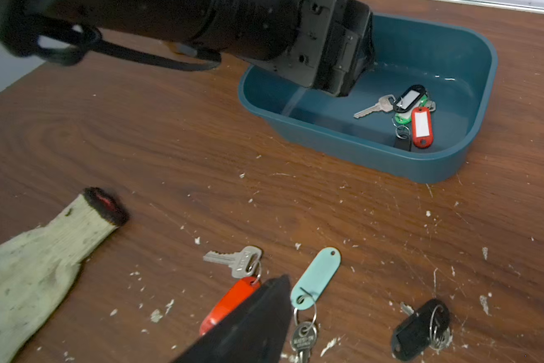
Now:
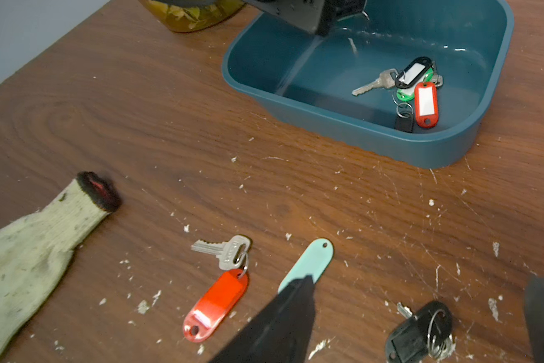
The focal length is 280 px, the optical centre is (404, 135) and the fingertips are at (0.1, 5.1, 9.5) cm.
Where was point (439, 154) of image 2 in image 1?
[435, 171]
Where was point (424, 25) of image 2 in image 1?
[418, 57]
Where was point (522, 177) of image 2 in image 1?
[506, 191]
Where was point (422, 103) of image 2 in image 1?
[418, 126]
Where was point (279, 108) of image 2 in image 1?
[288, 128]
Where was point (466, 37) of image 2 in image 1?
[455, 69]
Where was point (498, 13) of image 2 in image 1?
[483, 50]
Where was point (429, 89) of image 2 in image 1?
[424, 113]
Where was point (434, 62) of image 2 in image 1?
[427, 90]
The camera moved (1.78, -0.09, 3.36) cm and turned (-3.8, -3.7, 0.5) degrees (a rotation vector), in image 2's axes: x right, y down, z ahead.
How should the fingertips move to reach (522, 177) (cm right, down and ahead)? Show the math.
Same point in image 1: (506, 191)
Lens distortion: small
With the camera's turn undone = (506, 191) rotated by (3.8, 3.7, -0.5) degrees = (526, 172)
Parallax in y = 172 - 177 = -5 px, too small to triangulate
Depth: about 23.7 cm
Right of the camera: about 10.0 cm
Down from the camera: about 3.4 cm
Offset = (right, down, depth) - fingertips = (10.0, 3.4, 23.7) - (0.1, 5.1, 9.5) = (9.9, -1.7, 14.2) cm
Between the fingers? no
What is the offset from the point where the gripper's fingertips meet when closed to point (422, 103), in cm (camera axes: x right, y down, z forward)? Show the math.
Same point in image 1: (418, 126)
Lens distortion: small
With the camera's turn undone = (418, 126) rotated by (3.8, 3.7, -0.5) degrees = (436, 107)
Parallax in x = 436 - 422 = 14 px
Pixels from centre = 436 - 404 = 32 px
Depth = (focal length * move right - pixels from centre * move ahead) / parallax = (280 * 1.78 - 32 * 3.36) / 14 = (498.4 - 107.52) / 14 = 390.88 / 14 = 27.9 cm
Right of the camera: about 1.8 cm
Down from the camera: about -2.9 cm
Offset = (right, down, depth) - fingertips = (1.8, -2.9, 27.9) - (0.1, 5.1, 9.5) = (1.7, -8.0, 18.4) cm
Between the fingers? no
